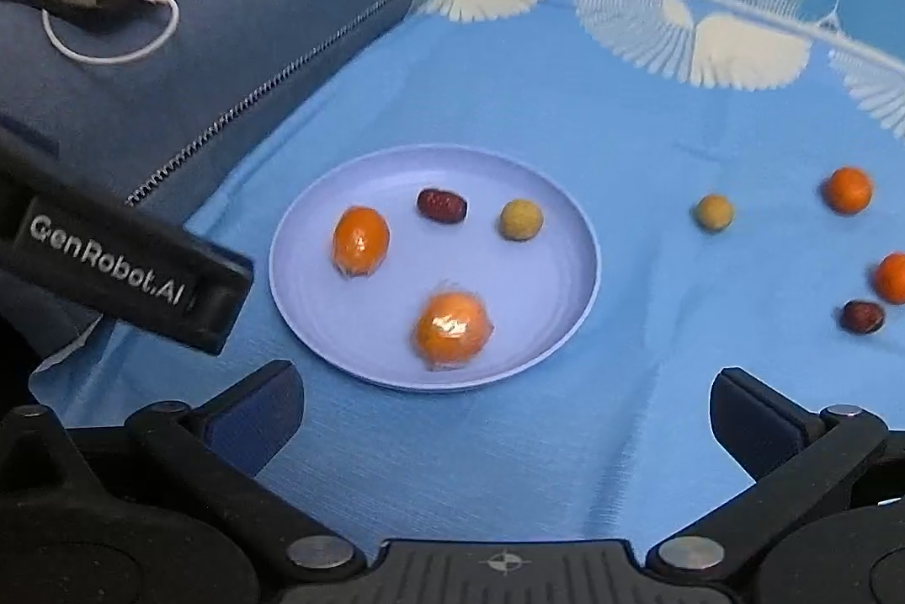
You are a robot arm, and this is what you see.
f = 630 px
- Were the wrist camera rolled upside down about its lens axis, would the small yellow fruit located at column 519, row 221 show up to the left or right of the orange fruit located at column 360, row 240?
- left
- If an outpainting tool extended the scene outward past the orange fruit located at column 360, row 240, away from the small yellow fruit located at column 519, row 221, which border would grow, right or left?
- left
